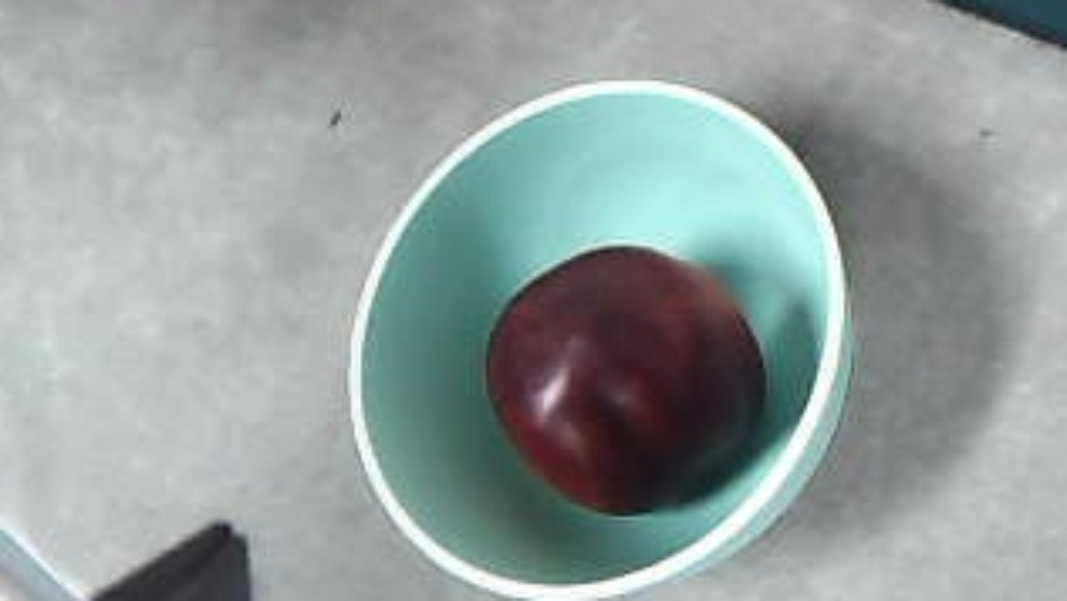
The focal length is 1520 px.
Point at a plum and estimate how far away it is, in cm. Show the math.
Location: (626, 359)
Opposite edges: (564, 265), (694, 498)
Size in the image = √((694 - 564)² + (498 - 265)²) = 267 px
Real size ≈ 6.1 cm
Depth = focal length × real size / size in the image = 1520 × 6.1 / 267 = 34.7 cm
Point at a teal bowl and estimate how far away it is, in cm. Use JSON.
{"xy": [602, 163], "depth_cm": 37.9}
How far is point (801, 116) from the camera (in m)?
0.40
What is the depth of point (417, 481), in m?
0.36
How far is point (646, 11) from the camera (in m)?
0.43
